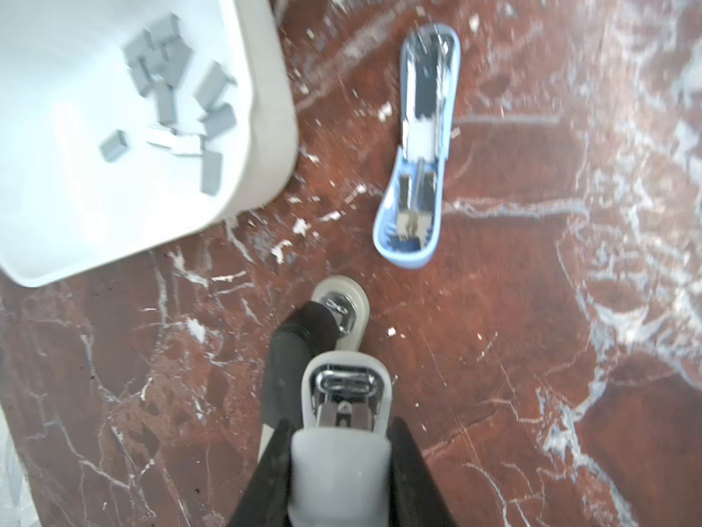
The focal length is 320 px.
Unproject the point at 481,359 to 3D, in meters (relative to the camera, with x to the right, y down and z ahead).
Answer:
(0.071, 0.049, 0.181)

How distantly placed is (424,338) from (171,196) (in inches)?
7.98

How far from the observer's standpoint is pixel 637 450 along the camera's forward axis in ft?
0.531

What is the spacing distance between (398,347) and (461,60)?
14.8 cm

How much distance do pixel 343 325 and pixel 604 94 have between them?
16.5 cm

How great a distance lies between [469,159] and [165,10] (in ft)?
0.719

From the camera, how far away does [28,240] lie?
0.238 meters

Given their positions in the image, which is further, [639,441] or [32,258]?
[32,258]

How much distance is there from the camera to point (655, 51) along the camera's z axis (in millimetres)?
133

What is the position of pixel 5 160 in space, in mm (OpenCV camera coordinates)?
(-260, -72, 236)

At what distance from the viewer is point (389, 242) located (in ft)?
0.460

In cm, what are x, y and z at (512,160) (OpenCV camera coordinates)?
(7.9, -4.7, 15.9)

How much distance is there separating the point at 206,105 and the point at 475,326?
21.0 cm

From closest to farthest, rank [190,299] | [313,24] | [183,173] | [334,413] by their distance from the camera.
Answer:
[334,413], [313,24], [183,173], [190,299]

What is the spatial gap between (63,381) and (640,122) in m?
0.504

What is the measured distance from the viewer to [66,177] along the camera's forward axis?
10.45 inches

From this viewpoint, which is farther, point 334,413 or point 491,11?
point 491,11

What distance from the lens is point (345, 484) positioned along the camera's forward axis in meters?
0.074

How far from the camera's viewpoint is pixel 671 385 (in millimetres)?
152

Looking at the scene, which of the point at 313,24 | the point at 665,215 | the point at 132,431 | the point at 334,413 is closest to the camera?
the point at 334,413

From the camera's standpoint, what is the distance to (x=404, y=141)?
160mm

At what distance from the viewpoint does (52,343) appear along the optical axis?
13.30 inches
